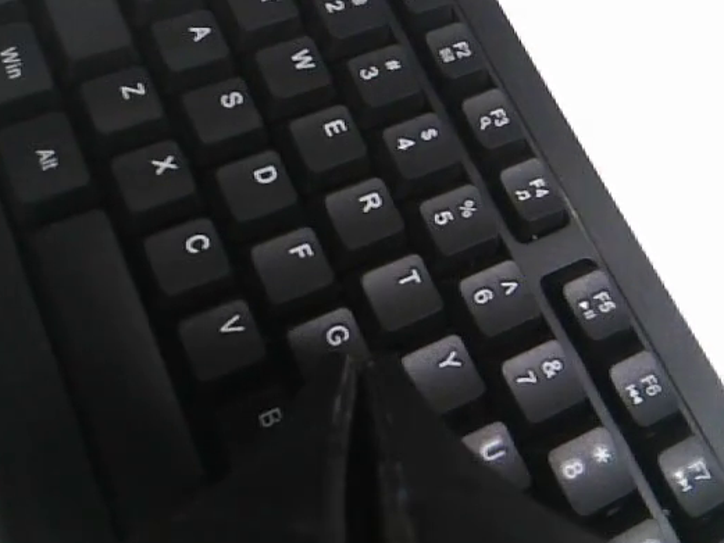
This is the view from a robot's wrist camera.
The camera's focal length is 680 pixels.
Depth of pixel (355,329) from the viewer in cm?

About 13.9 centimetres.

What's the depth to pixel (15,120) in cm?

About 14.2 centimetres.

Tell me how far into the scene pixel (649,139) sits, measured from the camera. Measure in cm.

About 19.3 centimetres.

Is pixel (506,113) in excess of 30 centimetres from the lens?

No.

